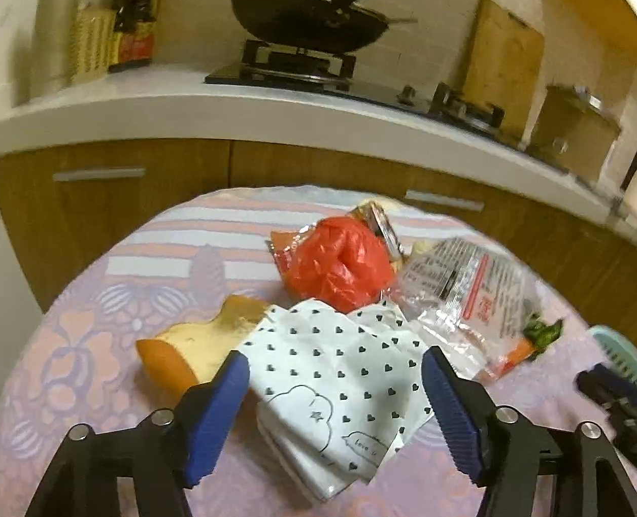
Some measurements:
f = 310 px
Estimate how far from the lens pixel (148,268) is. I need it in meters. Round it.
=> 0.22
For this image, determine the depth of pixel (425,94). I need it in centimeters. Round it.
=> 86
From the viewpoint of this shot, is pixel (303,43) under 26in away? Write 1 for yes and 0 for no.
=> 1
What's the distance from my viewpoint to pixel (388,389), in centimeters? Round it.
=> 13
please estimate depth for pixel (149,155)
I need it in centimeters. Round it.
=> 31
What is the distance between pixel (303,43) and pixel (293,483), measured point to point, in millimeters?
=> 594
